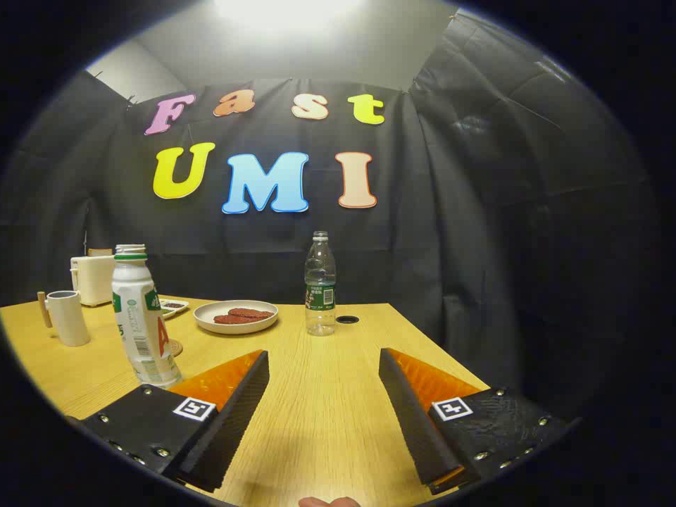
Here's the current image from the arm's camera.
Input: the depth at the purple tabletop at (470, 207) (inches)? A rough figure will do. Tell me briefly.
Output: I can't spot any purple tabletop.
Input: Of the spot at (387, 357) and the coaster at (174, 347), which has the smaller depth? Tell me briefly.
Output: The spot at (387, 357) is nearer.
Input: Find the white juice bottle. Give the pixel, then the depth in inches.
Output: (138, 317), 6 inches
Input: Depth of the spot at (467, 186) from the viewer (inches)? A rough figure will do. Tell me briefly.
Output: Close to 32 inches.
